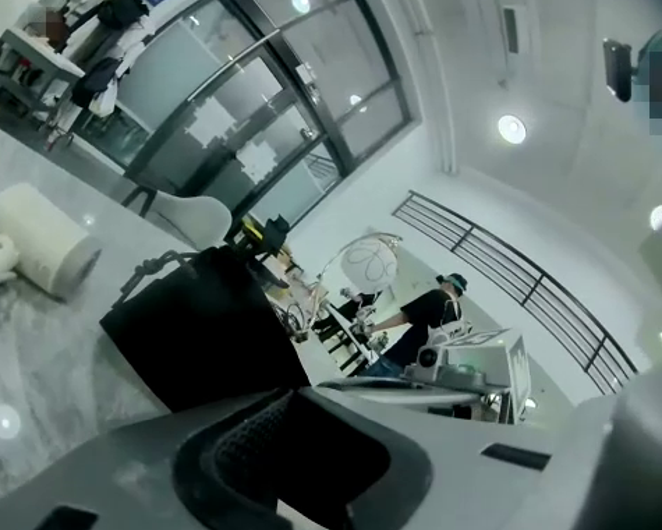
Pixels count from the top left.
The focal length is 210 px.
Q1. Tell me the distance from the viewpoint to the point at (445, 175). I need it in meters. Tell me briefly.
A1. The point at (445, 175) has a depth from the camera of 4.583m.

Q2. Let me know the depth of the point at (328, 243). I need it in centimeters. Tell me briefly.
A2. The point at (328, 243) sits 409.9cm from the camera.

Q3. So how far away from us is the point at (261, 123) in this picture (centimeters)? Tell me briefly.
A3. From the lens, the point at (261, 123) is about 255.2cm away.

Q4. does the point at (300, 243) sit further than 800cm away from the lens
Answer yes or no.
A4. No.

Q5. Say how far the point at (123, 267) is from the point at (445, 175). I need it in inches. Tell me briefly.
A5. Between the point at (123, 267) and the point at (445, 175), the distance is 223.0in.

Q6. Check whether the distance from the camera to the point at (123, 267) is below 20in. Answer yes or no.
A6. Yes.

